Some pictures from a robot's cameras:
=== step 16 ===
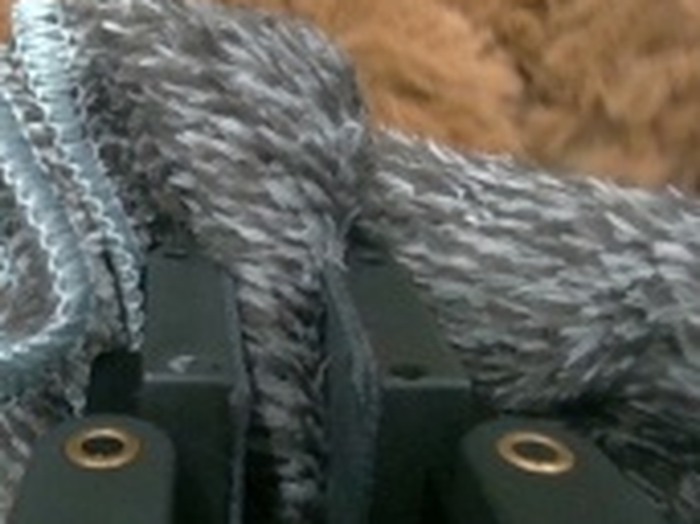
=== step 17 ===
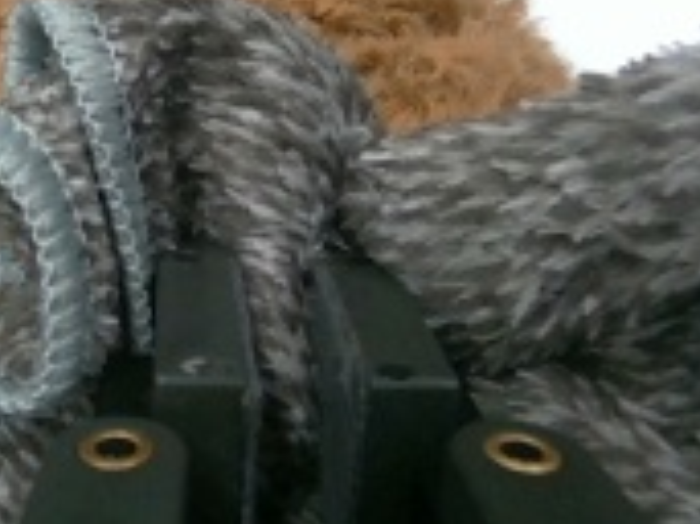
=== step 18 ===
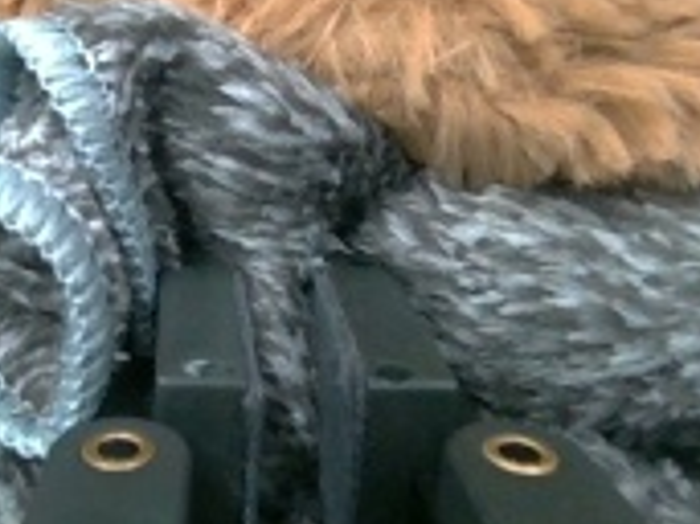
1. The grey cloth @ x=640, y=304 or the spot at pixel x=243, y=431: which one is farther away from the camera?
The grey cloth @ x=640, y=304.
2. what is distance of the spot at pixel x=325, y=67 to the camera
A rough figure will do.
114 mm.
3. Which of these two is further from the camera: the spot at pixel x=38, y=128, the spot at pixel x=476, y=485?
The spot at pixel x=38, y=128.
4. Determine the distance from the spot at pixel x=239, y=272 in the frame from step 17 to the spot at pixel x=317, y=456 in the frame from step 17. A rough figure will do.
21 mm.
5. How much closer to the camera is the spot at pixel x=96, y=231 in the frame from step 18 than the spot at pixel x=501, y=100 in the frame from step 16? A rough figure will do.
56 mm.
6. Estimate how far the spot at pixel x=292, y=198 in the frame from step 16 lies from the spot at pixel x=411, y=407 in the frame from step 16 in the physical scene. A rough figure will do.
36 mm.
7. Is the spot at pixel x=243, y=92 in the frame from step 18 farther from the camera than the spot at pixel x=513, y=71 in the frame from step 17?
No.
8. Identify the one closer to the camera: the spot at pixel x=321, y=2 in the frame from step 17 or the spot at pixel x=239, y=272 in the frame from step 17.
The spot at pixel x=239, y=272 in the frame from step 17.
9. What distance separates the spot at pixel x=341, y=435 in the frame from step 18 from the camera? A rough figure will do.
83 mm.
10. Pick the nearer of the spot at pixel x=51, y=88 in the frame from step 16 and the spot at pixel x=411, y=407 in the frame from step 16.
The spot at pixel x=411, y=407 in the frame from step 16.
